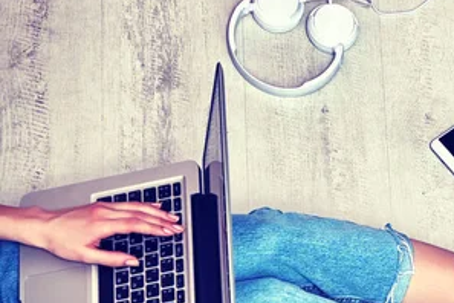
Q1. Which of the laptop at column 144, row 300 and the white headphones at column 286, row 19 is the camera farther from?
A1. white headphones

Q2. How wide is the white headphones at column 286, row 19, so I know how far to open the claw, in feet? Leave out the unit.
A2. 0.6

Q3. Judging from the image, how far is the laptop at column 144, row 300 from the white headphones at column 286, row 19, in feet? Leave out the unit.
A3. 1.9

